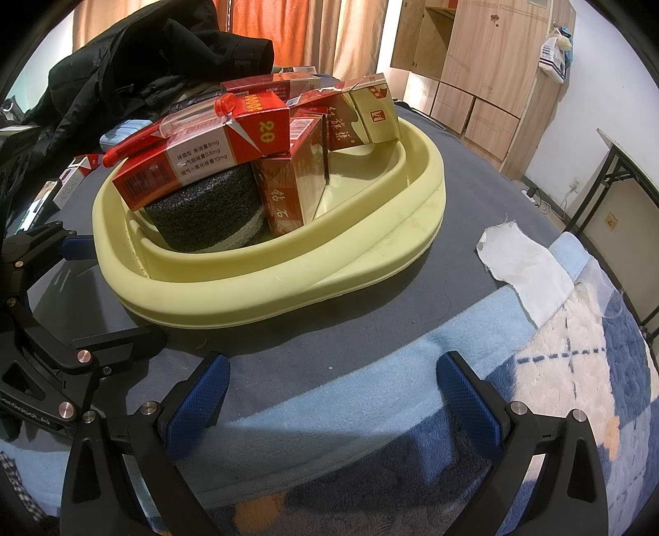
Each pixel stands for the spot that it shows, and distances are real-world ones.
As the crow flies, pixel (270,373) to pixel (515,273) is 19 centimetres.
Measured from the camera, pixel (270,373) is 12 centimetres away.
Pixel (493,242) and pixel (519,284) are 5 centimetres apart.
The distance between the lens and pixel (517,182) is 133 centimetres.
